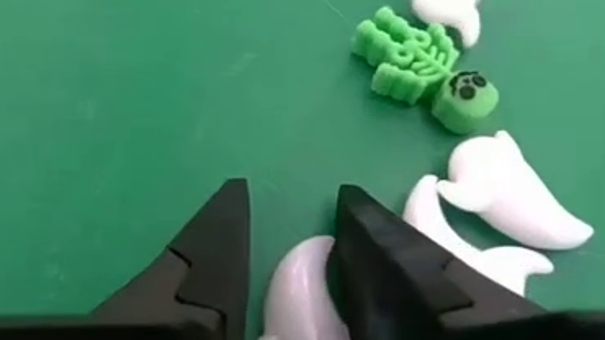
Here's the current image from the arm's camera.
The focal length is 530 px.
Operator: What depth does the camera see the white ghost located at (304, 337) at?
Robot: ~9.6 cm
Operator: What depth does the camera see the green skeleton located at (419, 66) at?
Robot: ~11.6 cm
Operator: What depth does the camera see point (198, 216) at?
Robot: ~8.9 cm
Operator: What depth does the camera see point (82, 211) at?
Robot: ~10.6 cm
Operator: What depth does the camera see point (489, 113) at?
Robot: ~12.3 cm
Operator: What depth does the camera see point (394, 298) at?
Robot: ~7.6 cm
